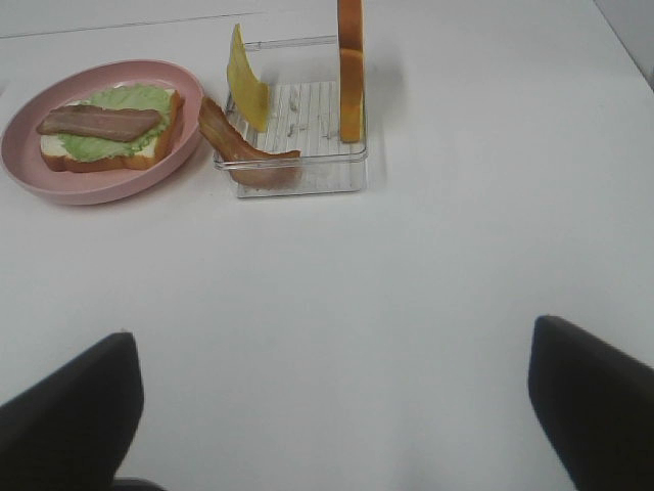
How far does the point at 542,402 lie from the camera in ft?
0.378

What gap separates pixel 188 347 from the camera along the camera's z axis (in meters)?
0.383

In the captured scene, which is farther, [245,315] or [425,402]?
[245,315]

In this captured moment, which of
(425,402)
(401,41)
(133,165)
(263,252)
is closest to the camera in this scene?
(425,402)

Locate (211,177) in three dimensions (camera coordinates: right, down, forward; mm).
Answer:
(-113, -48, 497)

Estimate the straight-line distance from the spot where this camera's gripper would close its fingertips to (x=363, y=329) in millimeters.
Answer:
262

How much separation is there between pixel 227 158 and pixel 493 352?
265 millimetres

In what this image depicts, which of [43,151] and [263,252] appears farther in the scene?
[43,151]

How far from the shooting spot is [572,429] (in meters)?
0.103

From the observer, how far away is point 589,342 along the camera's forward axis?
0.102m

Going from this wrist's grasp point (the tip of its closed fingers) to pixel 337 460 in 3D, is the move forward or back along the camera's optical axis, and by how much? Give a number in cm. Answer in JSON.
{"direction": "forward", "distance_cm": 20.1}

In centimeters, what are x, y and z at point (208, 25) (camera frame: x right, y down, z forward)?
(-15.6, -26.6, 67.9)

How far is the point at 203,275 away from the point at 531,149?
12.46 inches

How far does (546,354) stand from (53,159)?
512mm

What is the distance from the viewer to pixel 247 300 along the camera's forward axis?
1.325 ft

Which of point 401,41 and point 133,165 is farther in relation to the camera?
point 401,41

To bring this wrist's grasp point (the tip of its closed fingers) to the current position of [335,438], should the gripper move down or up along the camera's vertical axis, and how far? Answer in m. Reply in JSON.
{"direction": "down", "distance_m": 0.105}

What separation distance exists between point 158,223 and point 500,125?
0.337 meters

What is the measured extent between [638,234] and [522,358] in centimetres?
14.8

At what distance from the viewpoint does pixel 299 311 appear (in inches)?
15.44

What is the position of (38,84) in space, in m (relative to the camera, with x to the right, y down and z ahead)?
(-0.351, -0.173, 0.628)

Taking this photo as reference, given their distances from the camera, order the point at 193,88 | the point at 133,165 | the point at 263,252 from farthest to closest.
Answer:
1. the point at 193,88
2. the point at 133,165
3. the point at 263,252

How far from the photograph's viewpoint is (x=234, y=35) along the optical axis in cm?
51.7

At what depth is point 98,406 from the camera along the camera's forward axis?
0.100m

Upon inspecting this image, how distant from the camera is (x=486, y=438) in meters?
0.321

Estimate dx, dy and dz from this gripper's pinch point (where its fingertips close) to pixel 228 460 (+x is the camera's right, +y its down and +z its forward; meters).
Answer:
(-0.063, 0.118, 0.208)

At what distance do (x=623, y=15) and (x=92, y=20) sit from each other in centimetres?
66.9
